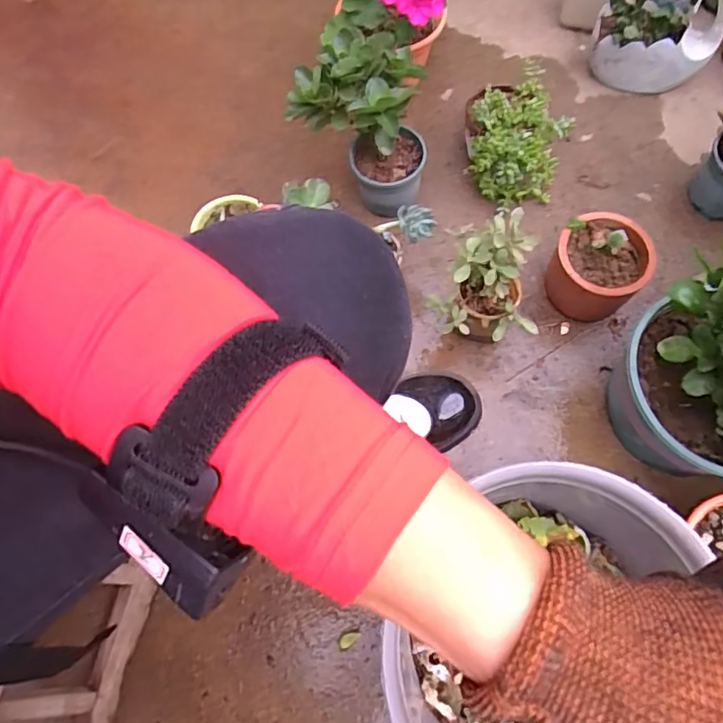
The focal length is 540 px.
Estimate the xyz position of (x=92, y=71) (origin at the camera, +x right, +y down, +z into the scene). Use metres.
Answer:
(-0.483, -0.527, 0.948)

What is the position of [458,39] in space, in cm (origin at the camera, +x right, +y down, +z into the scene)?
(17.8, -59.5, 92.9)

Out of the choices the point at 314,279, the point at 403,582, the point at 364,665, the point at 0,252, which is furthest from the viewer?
the point at 364,665

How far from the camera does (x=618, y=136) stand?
835mm

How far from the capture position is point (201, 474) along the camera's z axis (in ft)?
0.60

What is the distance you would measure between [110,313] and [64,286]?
18 mm

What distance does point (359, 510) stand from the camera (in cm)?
16.2

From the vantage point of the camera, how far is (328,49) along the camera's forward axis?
2.035ft

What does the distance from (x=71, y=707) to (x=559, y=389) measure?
0.65 meters

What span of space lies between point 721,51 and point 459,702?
1030 mm

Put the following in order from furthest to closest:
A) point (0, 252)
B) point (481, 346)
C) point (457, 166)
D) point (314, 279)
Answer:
point (457, 166), point (481, 346), point (314, 279), point (0, 252)

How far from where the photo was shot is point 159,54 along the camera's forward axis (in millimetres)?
997

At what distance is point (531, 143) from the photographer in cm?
73.3

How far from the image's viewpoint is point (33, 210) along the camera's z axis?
188 mm

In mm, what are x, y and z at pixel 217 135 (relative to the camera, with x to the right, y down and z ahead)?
(-255, -407, 938)

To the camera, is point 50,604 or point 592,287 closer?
point 50,604

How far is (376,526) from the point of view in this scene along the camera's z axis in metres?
0.16

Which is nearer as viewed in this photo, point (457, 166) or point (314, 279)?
point (314, 279)

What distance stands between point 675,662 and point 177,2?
122.1cm

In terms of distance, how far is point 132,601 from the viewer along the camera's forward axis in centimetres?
65.3

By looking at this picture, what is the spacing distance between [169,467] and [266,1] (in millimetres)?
1050

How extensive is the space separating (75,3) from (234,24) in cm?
32.9

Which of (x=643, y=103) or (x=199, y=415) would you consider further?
(x=643, y=103)
